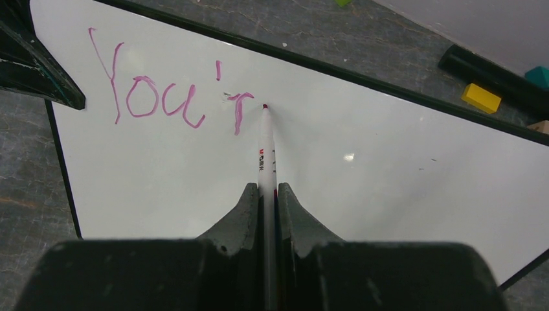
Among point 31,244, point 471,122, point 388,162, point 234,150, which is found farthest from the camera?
point 31,244

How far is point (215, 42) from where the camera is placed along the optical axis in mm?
180

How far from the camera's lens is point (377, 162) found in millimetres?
199

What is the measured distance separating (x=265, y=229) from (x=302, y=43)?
40.3cm

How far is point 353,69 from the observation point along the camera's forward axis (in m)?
0.434

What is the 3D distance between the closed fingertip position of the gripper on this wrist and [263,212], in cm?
4.7

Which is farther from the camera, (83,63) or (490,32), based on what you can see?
(490,32)

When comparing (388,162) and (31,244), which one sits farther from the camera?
(31,244)

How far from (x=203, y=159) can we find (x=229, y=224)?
0.491 ft

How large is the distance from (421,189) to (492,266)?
0.327 feet

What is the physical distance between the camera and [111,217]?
298mm

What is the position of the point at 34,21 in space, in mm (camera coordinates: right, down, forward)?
(-171, -97, 199)

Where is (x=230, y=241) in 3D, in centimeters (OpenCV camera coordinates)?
(-1.2, 2.3, 7.5)

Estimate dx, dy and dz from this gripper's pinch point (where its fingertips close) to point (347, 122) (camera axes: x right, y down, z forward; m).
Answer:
(0.051, -0.040, 0.039)

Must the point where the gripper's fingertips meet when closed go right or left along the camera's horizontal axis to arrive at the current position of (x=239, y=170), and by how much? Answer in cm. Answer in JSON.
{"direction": "left", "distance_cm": 2.7}

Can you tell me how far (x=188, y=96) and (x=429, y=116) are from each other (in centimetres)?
16.4

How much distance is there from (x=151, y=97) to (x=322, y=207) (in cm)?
16.0

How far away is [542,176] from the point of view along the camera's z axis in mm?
181

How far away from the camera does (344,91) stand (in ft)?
0.585

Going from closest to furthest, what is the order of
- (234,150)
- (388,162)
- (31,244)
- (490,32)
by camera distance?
(388,162) < (234,150) < (31,244) < (490,32)

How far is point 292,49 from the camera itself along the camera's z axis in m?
0.437

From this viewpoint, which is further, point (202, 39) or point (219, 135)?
point (219, 135)

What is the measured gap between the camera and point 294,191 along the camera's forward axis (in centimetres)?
22.8

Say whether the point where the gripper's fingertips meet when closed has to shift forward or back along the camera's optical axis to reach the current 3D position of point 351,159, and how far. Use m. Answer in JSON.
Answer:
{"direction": "forward", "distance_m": 0.053}

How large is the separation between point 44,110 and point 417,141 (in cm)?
47.8

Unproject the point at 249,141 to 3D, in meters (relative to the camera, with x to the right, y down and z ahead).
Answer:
(-0.018, -0.011, 0.213)

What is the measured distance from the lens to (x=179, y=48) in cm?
18.7
